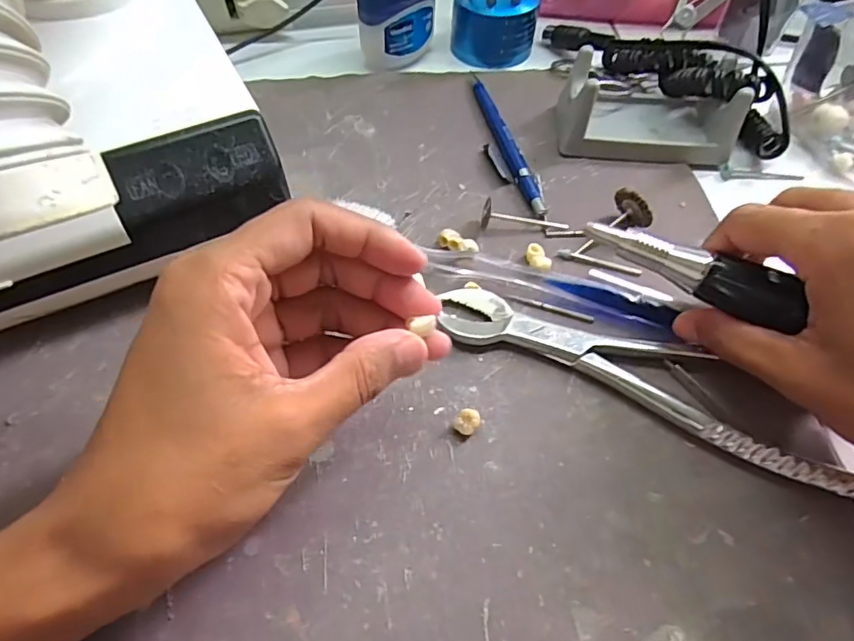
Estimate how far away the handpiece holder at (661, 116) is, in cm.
31.9
